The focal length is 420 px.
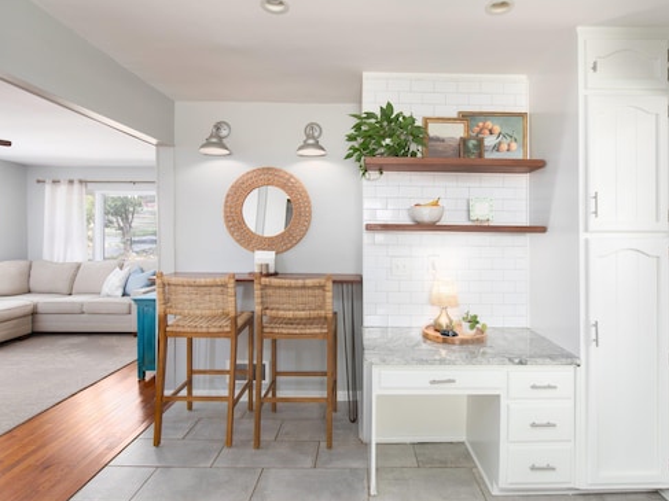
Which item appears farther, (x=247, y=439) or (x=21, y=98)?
(x=21, y=98)

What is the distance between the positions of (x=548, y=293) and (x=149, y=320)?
3400 millimetres

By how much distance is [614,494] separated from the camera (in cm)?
218

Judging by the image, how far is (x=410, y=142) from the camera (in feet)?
8.40

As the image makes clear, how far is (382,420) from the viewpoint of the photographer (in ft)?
9.33

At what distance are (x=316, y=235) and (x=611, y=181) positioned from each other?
217 cm

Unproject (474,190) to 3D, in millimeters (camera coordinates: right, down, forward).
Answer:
(939, -405, 2730)

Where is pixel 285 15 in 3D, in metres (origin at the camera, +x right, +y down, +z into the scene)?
(-0.23, -1.14, 2.01)

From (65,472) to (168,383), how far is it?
1096 millimetres

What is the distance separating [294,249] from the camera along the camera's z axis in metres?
3.55

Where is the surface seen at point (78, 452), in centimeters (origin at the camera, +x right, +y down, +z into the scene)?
(-158, 125, 279)

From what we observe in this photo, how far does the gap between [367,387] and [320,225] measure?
145cm

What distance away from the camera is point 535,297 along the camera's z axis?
8.63ft

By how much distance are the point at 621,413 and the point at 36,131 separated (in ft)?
18.6

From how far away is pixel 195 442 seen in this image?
2866mm

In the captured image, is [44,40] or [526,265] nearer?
[44,40]

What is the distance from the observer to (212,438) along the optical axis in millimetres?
2914

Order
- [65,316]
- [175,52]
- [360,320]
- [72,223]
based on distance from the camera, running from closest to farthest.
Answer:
1. [175,52]
2. [360,320]
3. [65,316]
4. [72,223]

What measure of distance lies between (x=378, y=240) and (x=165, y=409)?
84.5 inches

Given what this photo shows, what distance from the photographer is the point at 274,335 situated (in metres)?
2.82

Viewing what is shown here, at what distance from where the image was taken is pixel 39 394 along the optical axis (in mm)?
3705

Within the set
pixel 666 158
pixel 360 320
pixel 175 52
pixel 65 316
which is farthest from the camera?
pixel 65 316

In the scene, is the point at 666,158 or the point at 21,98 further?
the point at 21,98
